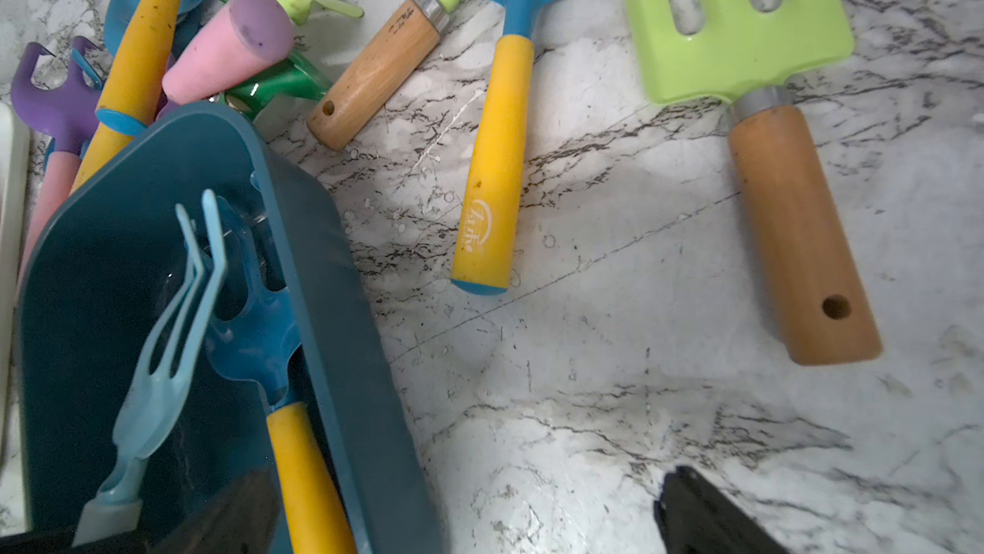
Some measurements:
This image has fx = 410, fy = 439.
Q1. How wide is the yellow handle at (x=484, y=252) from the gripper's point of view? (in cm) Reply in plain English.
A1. I'd estimate 2.1 cm.

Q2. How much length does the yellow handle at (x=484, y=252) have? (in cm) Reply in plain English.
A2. around 10.3 cm

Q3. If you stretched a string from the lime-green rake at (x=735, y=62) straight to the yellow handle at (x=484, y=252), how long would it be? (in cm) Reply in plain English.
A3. ~12.1 cm

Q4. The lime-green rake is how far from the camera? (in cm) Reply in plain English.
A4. About 16.0 cm.

